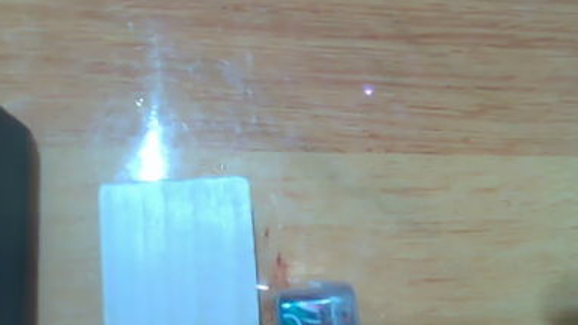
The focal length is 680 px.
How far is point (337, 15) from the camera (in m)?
0.272
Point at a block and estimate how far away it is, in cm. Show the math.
Location: (179, 267)
Edge pixels: (102, 263), (254, 254)
Apparent size = √((254 - 102)² + (263 - 254)²) = 152 px
True size ≈ 4.8 cm
Distance = focal length × true size / apparent size = 680 × 4.8 / 152 = 21.5 cm
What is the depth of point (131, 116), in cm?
26.9
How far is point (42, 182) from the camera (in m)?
0.266
